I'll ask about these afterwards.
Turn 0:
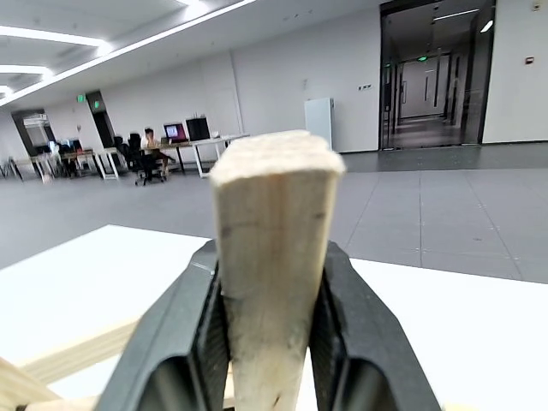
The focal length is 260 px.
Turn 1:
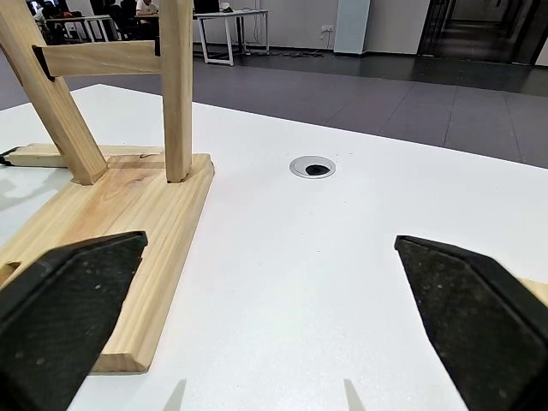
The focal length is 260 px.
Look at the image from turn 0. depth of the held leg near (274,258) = 59 millimeters
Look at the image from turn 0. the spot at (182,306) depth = 58 millimeters
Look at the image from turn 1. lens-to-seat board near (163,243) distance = 205 millimeters
